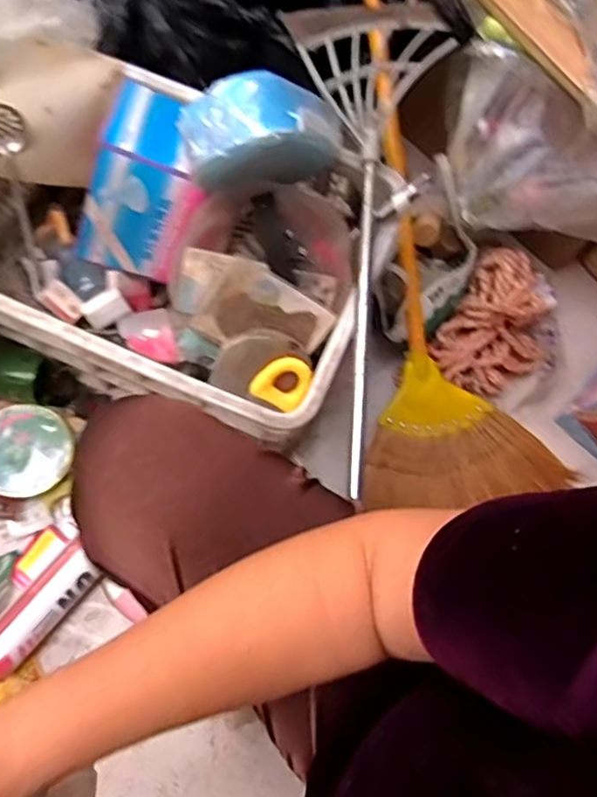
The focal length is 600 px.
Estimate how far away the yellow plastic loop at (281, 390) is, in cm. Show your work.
Endpoints: (296, 356), (270, 406)
Physical size ≈ 7.0 cm
Size in pixels = √((296 − 270)² + (406 − 356)²) = 56 px
Distance from the camera = focal length × physical size ÷ size in pixels = 600 × 7.0 ÷ 56 = 75.0 cm
